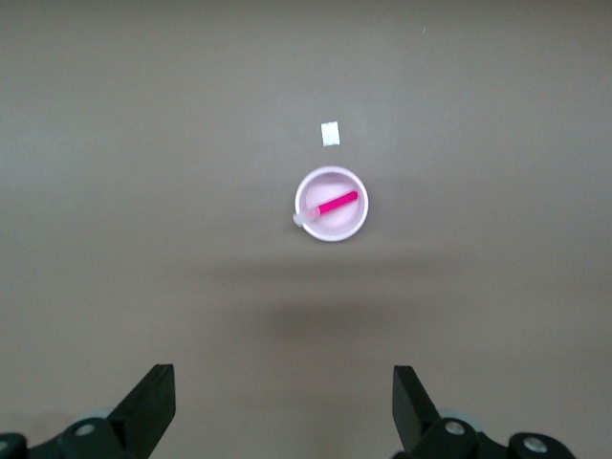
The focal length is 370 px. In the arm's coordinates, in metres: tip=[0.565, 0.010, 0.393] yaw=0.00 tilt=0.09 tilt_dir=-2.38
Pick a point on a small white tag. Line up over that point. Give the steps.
Small white tag: at (332, 132)
Spot straight below the gripper: (319, 239)
Gap right in the image: about 0.021 m
Gap up in the image: about 0.148 m
Image right, in the arm's axes = (cos(yaw), sin(yaw)) = (cos(0.00), sin(0.00)) = (1.000, 0.000)
Image up, in the arm's axes = (-sin(yaw), cos(yaw)) = (0.000, 1.000)
Move = gap right * image right + gap up * image up = 0.021 * (1.000, 0.000) + 0.148 * (0.000, 1.000) = (0.021, 0.148) m
New position = tip + move = (0.565, 0.010) + (0.021, 0.148) = (0.586, 0.158) m
Distance to move = sqrt(0.021^2 + 0.148^2) = 0.149 m
Lined up before the move (within 0.02 m)? 0.149 >= 0.02, so no
